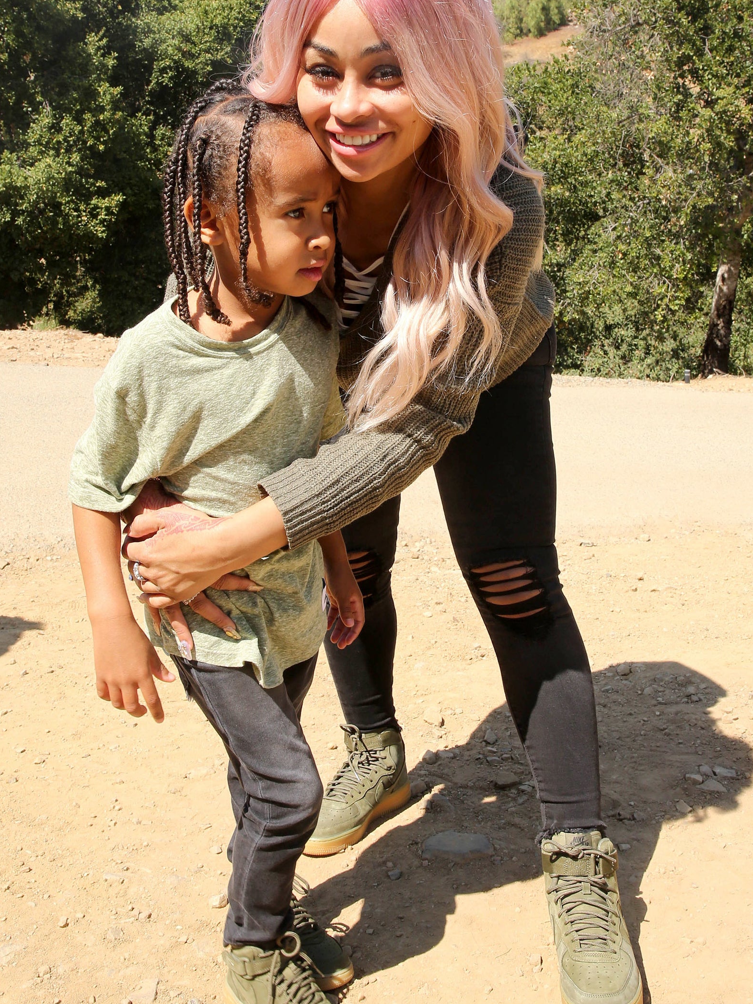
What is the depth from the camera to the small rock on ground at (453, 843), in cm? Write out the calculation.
Edges: (422, 847), (493, 847)
Physical size across the line of sight ~ 16.8 cm
Size in pixels = 493 - 422 = 71 px
Focal length ~ 1050 px
Distance from the camera = focal length * physical size / size in pixels = 1050 * 16.8 / 71 = 248.5 cm
